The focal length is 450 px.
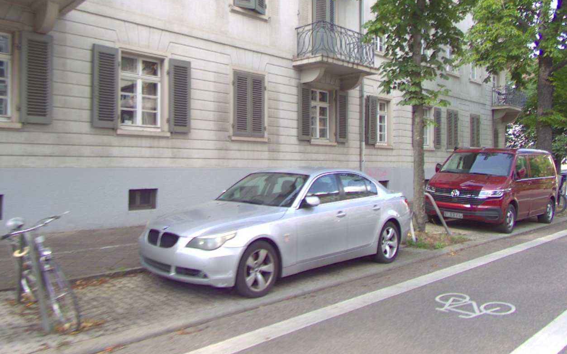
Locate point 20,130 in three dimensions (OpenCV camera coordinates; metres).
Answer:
(-4.87, -0.82, 7.72)

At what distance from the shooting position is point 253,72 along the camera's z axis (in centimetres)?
1220

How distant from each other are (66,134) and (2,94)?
4.55 ft

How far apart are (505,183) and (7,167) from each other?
10.6 m

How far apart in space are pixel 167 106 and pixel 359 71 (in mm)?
6978

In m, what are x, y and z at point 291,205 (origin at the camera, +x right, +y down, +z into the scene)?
(0.08, 0.35, 5.71)

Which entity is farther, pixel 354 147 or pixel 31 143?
pixel 354 147

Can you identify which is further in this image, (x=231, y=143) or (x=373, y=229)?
(x=231, y=143)

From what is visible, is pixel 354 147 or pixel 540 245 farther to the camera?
pixel 354 147

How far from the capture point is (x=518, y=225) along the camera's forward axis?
11.3 m

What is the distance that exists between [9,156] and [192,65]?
4710mm

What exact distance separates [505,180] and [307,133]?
17.4ft

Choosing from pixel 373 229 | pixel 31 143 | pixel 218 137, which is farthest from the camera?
pixel 218 137

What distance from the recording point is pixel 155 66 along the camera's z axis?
10295 mm

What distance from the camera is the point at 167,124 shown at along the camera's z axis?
33.4 feet

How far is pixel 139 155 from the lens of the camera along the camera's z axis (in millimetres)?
9657

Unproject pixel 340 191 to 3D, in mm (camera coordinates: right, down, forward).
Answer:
(898, 231, 7593)

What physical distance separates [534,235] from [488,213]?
118 centimetres

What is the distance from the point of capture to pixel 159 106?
1021 centimetres

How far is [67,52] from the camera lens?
838 cm

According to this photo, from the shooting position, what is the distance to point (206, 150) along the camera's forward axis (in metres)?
11.0

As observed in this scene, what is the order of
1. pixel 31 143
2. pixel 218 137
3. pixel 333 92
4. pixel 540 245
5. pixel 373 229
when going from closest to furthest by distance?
pixel 373 229
pixel 31 143
pixel 540 245
pixel 218 137
pixel 333 92

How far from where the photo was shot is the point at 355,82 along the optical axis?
14.9 meters
